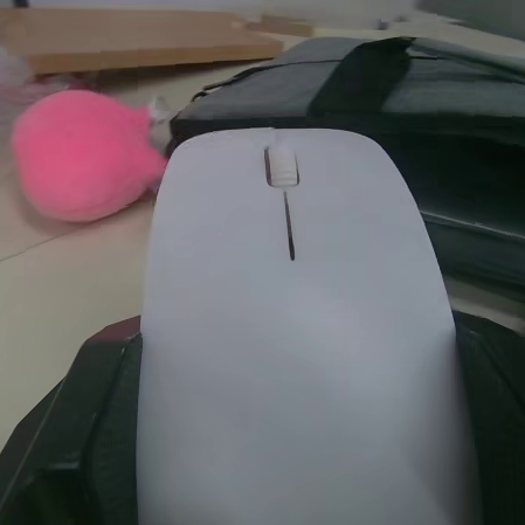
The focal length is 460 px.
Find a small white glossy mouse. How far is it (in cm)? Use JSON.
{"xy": [305, 433], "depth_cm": 7.1}
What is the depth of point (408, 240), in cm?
9.1
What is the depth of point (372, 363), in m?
0.08
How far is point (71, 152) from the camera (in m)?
0.25
